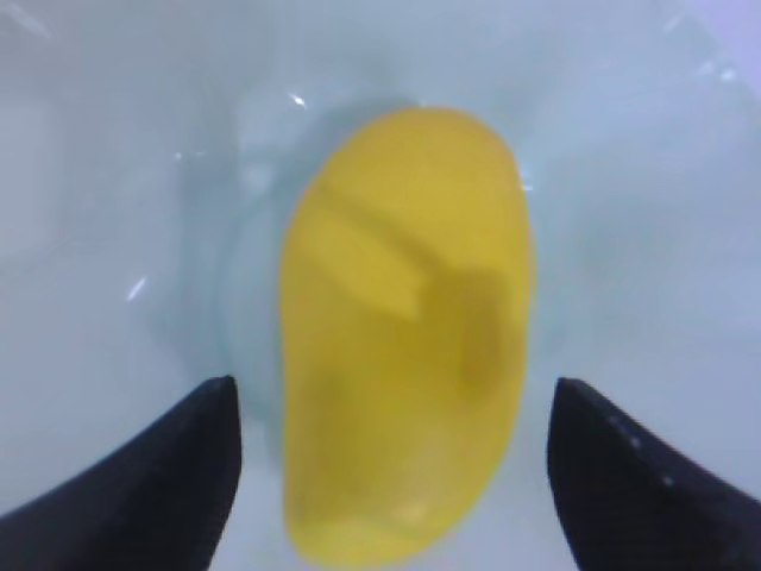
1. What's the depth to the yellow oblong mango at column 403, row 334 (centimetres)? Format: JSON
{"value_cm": 13.4}
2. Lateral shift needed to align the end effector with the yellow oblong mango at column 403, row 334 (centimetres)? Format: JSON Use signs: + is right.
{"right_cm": 0.3}
